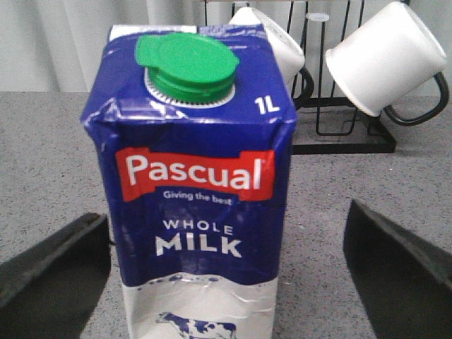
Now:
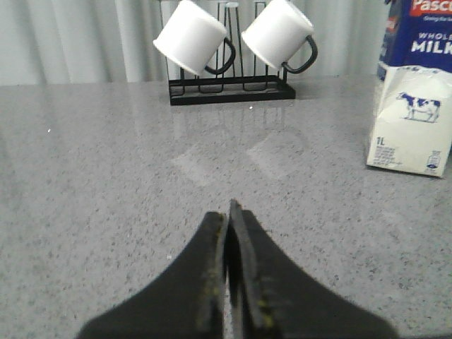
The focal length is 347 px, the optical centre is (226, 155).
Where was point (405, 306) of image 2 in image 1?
out of view
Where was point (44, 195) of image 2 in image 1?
out of view
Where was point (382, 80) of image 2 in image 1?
out of view
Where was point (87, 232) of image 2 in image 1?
out of view
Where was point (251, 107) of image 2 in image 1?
[328, 171]
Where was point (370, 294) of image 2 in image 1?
out of view
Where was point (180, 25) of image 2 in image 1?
hidden
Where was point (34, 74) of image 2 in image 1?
[44, 80]
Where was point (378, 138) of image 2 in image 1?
out of view
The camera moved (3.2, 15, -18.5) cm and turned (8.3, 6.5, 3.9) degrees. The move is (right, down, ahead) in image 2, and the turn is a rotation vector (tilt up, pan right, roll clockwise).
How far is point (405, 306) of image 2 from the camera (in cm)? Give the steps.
Same point in image 1: out of view, so can't triangulate
Depth by eye: about 22.4 cm
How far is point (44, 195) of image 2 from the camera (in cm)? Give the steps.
Same point in image 1: out of view, so can't triangulate
Depth by eye: about 34.4 cm
